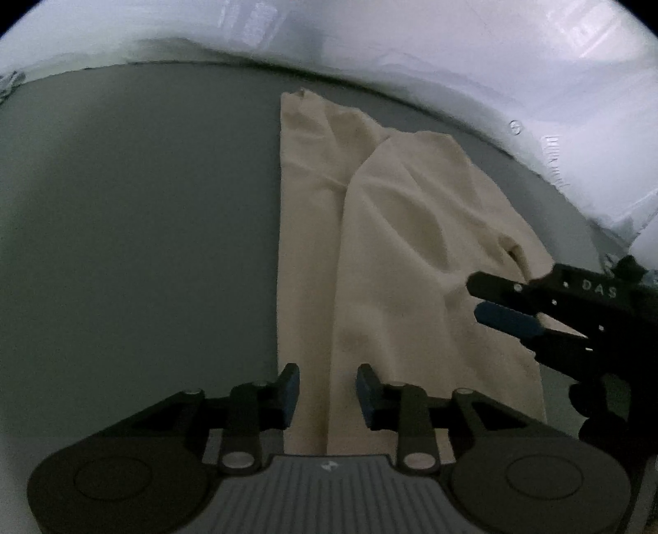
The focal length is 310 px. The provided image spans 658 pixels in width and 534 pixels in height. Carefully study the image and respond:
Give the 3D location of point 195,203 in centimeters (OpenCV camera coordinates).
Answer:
(-10.3, -7.5, 22.0)

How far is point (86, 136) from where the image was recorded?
8.56 inches

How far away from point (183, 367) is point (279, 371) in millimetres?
61

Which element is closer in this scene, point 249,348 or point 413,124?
point 249,348

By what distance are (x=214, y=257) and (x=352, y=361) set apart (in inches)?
4.66

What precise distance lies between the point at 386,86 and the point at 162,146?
31.4 cm

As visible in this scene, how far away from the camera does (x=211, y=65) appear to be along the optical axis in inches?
12.30

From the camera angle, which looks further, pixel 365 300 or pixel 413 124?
pixel 413 124

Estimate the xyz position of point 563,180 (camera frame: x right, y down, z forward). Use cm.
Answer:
(46.6, -23.5, 43.7)

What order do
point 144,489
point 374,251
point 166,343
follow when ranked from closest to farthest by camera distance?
point 144,489 → point 166,343 → point 374,251

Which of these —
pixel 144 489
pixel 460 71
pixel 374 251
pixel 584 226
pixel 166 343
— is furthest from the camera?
pixel 584 226

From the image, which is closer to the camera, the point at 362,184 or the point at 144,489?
the point at 144,489

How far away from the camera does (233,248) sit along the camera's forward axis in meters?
0.213

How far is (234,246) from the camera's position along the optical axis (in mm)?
214

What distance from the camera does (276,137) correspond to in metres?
0.274

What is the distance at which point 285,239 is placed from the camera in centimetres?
21.4

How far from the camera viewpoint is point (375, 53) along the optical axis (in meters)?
0.306

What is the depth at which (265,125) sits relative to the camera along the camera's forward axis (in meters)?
0.278

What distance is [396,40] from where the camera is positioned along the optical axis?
0.927 ft

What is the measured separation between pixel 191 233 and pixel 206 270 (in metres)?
0.034

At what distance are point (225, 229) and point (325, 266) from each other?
0.081m

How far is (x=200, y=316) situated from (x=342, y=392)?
0.102 meters

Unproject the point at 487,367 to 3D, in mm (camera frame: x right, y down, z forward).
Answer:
(131, 55, 222)
